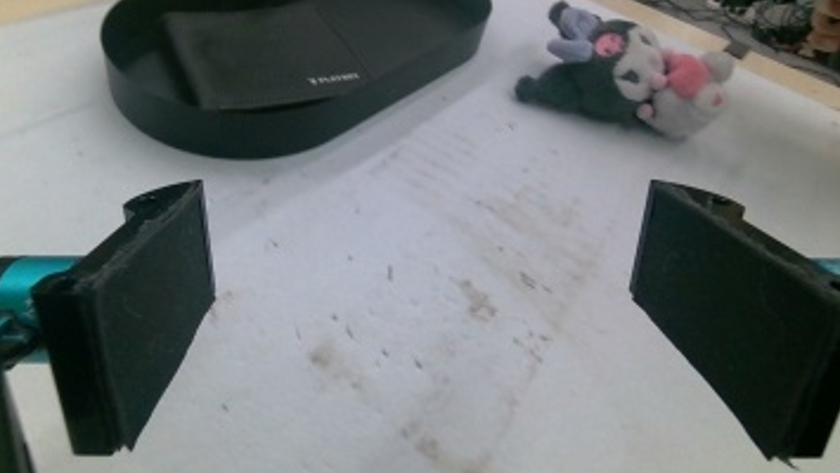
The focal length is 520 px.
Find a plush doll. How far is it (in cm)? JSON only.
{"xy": [687, 105], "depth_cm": 33.0}
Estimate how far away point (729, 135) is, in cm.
38.0
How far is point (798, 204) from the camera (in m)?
0.334
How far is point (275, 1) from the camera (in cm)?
39.1
